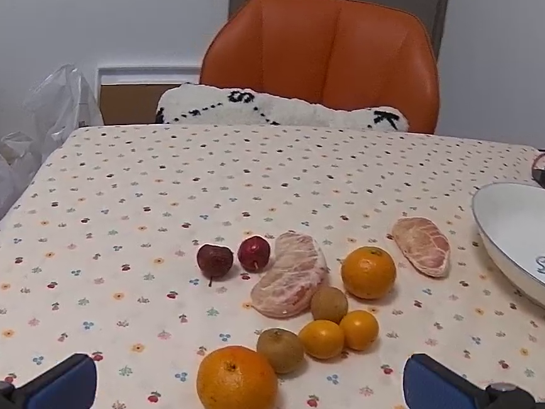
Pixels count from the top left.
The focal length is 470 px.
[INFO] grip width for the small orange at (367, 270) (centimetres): 4
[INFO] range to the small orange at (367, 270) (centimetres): 31
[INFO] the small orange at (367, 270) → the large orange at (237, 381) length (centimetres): 13
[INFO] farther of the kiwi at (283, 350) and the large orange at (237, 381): kiwi
